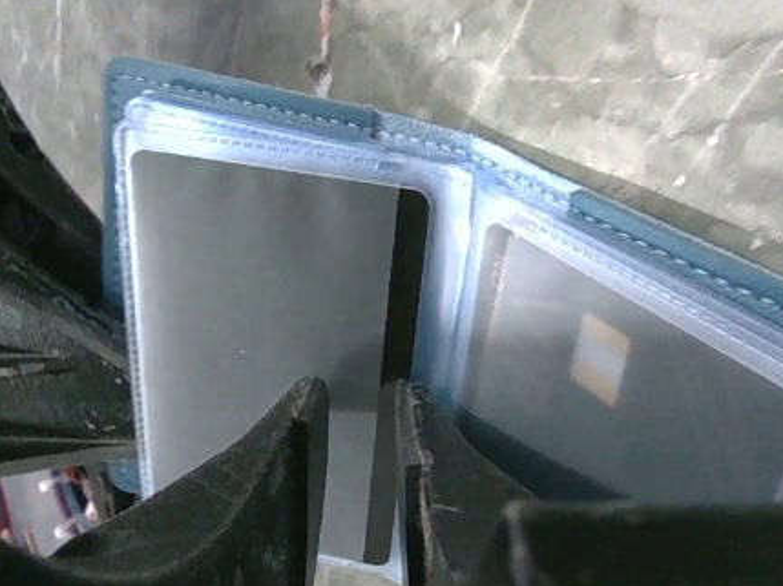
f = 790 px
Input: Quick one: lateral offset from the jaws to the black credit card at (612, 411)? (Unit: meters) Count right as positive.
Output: +0.036
